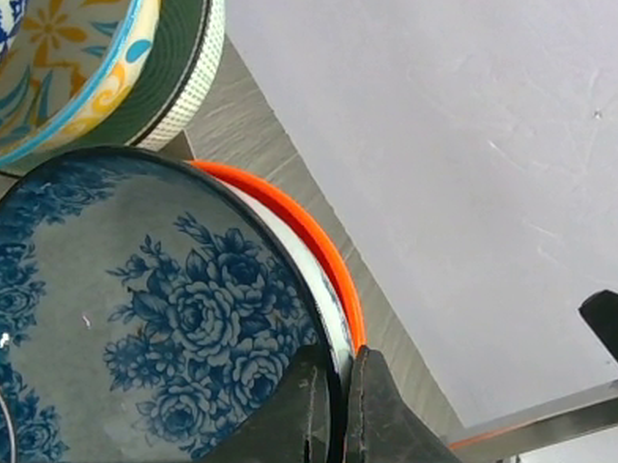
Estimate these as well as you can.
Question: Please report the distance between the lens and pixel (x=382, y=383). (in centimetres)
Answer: Somewhere near 11.3cm.

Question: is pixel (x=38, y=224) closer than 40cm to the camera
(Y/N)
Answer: Y

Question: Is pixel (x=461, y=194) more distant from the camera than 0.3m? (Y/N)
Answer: Y

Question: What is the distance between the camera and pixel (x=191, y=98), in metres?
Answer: That's 0.207m.

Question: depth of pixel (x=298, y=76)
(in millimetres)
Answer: Somewhere near 547mm.

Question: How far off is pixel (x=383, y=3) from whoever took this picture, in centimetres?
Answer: About 50.3cm from the camera.

